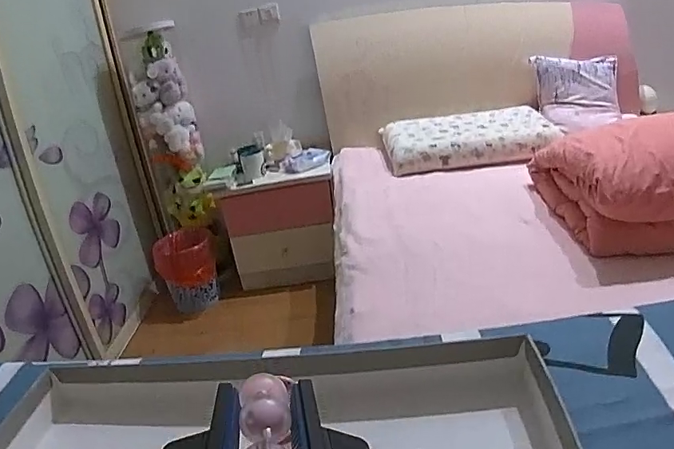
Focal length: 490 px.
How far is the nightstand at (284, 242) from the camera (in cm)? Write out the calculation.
Physical size ≈ 46.1 cm
Edge pixels: (272, 173), (292, 284)
Apparent size = √((292 - 272)² + (284 - 173)²) = 113 px
Distance from the camera = focal length × physical size / apparent size = 490 × 46.1 / 113 = 199.9 cm
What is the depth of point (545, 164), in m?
1.186
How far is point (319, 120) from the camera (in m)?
2.066
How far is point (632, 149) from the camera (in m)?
0.848
